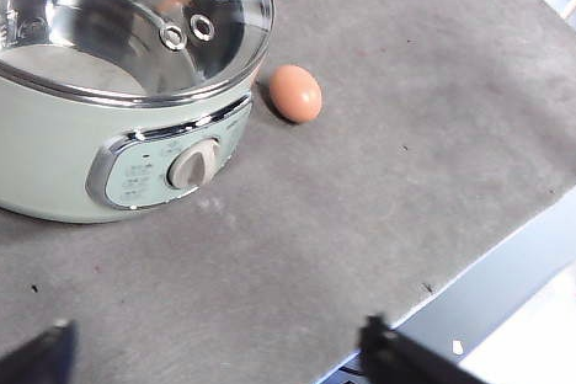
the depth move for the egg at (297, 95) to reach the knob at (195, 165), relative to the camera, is closer
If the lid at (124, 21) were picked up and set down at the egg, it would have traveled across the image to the right.
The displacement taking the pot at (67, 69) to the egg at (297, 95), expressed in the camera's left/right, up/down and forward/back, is 196 mm right, 8 mm down and 57 mm forward.
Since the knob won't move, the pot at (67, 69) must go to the right in the image to meet it.
